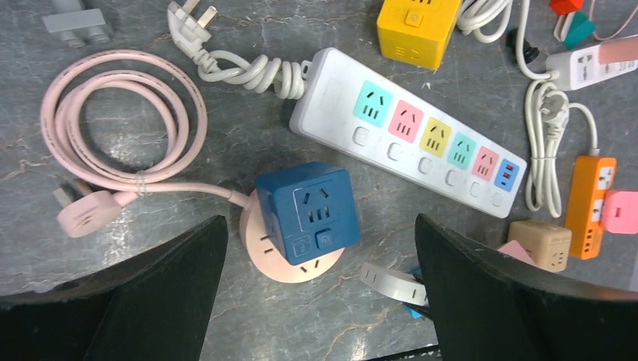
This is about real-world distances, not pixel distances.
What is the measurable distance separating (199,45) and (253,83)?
0.154ft

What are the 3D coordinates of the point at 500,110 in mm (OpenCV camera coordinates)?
(225, -91, 411)

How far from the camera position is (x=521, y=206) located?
1.510 ft

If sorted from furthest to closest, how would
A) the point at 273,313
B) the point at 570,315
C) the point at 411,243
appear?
1. the point at 411,243
2. the point at 273,313
3. the point at 570,315

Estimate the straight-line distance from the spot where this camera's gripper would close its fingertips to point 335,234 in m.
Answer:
0.094

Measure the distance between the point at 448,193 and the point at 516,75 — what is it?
192 millimetres

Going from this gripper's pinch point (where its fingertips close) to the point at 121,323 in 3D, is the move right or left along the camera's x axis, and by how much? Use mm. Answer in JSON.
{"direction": "left", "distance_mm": 43}

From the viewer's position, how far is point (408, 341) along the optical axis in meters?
0.417

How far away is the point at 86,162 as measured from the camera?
0.753 feet

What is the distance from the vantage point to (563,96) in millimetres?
417

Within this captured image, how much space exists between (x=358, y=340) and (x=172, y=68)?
34.3 cm

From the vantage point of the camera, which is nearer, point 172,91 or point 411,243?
point 172,91

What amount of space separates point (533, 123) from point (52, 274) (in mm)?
535

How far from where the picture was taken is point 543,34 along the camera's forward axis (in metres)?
0.420

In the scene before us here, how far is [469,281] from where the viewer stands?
94mm

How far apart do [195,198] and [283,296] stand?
13.4 centimetres

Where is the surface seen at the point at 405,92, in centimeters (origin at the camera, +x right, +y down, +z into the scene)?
(7.9, -8.5, 31.3)

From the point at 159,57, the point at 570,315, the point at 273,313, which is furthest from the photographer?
the point at 273,313

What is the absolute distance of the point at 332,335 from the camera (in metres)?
0.365

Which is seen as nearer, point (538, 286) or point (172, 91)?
point (538, 286)

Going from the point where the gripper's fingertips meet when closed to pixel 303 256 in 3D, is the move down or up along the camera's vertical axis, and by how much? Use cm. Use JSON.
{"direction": "down", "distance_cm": 3.5}

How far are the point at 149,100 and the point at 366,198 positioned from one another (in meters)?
0.222

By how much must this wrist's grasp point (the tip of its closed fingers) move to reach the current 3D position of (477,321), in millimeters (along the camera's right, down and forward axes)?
(44, 20, -60)

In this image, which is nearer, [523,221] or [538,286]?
[538,286]

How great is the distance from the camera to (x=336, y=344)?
370 millimetres

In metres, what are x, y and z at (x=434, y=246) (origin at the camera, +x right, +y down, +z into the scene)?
(0.042, 0.024, 0.123)

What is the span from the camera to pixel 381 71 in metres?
0.332
